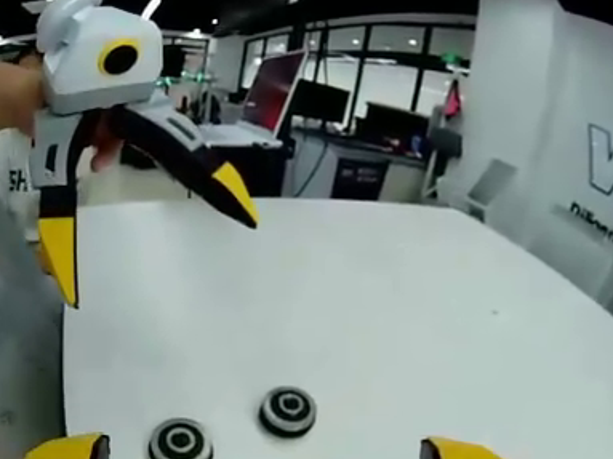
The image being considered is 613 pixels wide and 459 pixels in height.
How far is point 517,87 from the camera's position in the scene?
1.898 meters

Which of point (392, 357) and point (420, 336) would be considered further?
point (420, 336)

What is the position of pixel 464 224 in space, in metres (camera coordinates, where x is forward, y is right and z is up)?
(0.995, 0.504, 0.027)

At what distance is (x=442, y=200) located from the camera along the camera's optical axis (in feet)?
7.697

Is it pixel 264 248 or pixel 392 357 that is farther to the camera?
pixel 264 248

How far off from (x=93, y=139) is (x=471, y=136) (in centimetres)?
253.8

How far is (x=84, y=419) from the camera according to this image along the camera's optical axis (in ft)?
0.590

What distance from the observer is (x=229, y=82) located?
4.546 m

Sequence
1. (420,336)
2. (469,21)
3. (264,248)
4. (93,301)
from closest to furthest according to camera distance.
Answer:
1. (93,301)
2. (420,336)
3. (264,248)
4. (469,21)

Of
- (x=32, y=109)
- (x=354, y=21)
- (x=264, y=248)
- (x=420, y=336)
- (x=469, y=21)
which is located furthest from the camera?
(x=354, y=21)

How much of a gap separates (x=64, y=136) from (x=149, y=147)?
6.1 centimetres

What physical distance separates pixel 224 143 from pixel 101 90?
56.1 centimetres

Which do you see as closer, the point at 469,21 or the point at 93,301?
the point at 93,301

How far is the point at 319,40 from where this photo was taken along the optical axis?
417.2 centimetres

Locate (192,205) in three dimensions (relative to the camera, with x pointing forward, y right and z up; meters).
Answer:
(0.615, -0.213, 0.048)

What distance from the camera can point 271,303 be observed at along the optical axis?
38.2cm

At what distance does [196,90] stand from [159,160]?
4099mm

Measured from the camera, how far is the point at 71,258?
0.165m

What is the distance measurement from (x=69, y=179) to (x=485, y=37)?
2.899 metres

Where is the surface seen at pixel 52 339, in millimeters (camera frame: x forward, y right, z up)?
(243, -242, -100)

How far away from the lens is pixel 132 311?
12.15 inches

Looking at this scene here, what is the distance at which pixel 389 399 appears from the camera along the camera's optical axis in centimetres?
28.0

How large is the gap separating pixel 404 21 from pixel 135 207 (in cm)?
372.7
